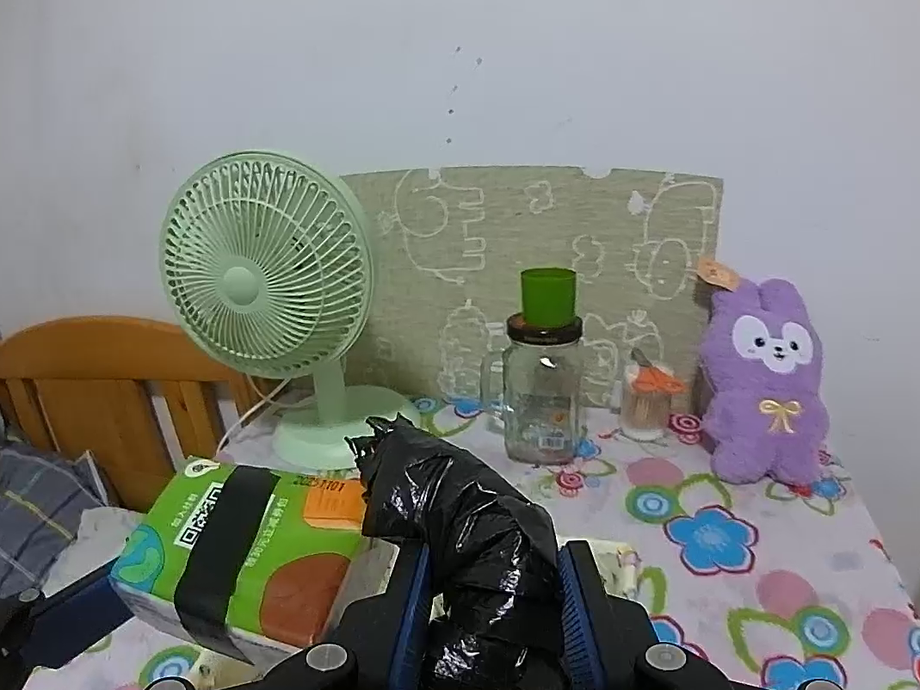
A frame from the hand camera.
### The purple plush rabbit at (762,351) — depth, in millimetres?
474 mm

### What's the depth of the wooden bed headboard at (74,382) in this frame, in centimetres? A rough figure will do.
78 cm

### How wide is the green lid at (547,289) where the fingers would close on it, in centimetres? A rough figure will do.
5 cm

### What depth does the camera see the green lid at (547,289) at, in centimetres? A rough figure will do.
46 cm

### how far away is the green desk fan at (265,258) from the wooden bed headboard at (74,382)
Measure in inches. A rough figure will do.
29 in

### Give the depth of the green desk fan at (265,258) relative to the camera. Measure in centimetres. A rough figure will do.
39 cm

